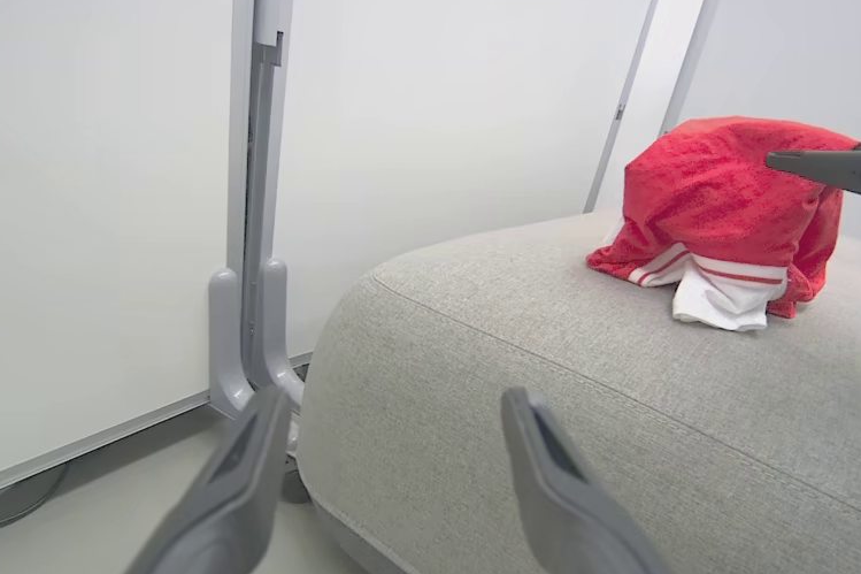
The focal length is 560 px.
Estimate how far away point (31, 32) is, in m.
0.428
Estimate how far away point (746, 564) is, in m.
0.305
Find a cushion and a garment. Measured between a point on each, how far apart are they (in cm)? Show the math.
Cushion: pixel (830, 454), depth ≈ 30.8 cm
Garment: pixel (728, 234), depth ≈ 39.2 cm
Difference in the image plane ≈ 14.2 cm
Depth difference = 39.2 − 30.8 = 8.4 cm
Total distance = √(difference in the image plane² + depth difference²) = √(14.2² + 8.4²) = 16.5 cm
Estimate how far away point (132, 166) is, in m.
0.539
